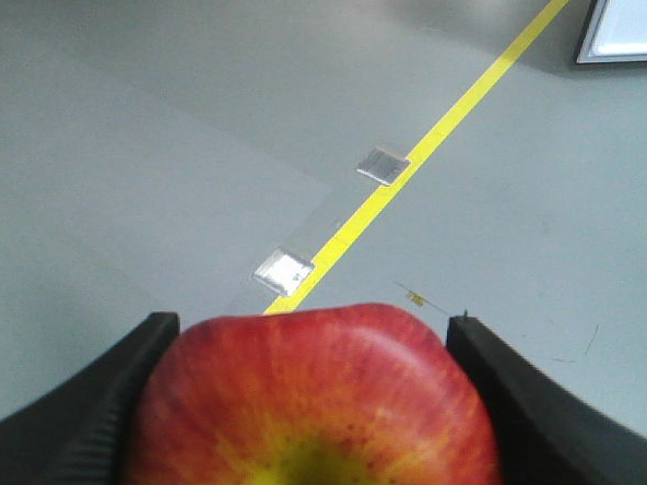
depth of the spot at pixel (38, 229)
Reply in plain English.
The depth is 1.51m.
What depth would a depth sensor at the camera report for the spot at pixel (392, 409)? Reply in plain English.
Roughly 0.09m from the viewpoint.
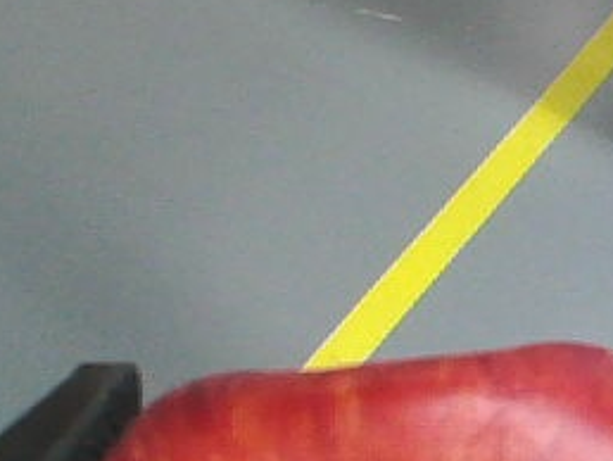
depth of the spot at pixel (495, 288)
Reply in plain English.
The depth is 1.34m.
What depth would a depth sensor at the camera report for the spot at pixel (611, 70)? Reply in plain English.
Roughly 1.51m from the viewpoint.
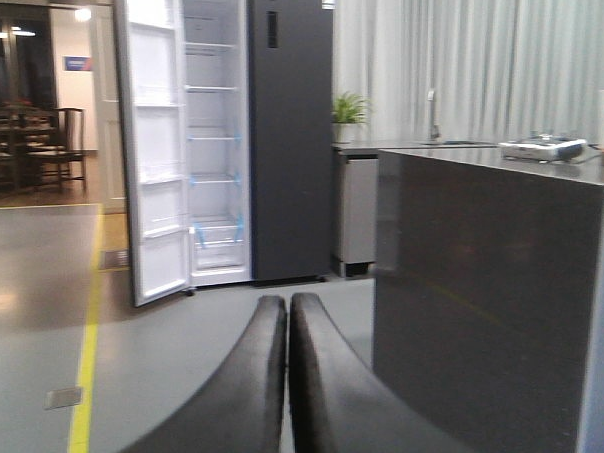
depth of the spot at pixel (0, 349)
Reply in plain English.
The depth is 2.16m.
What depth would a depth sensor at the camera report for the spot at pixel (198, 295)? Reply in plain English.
Roughly 2.81m from the viewpoint.
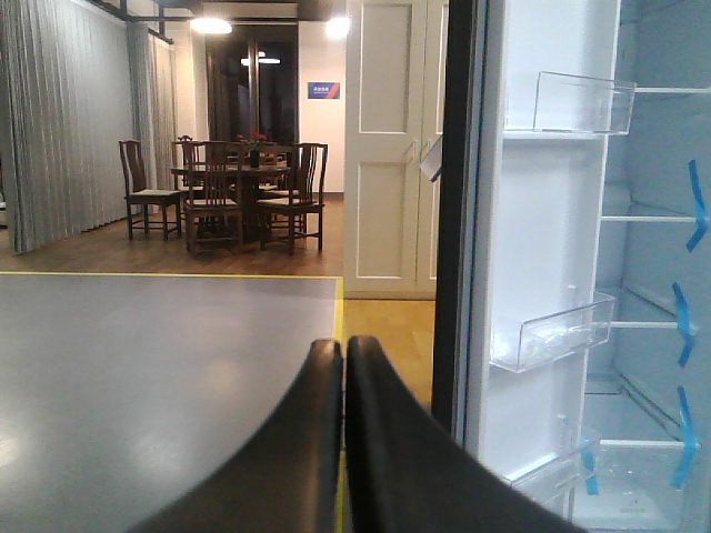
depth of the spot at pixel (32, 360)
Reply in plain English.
The depth is 2.68m.
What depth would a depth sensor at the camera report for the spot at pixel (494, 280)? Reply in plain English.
Roughly 0.93m from the viewpoint.
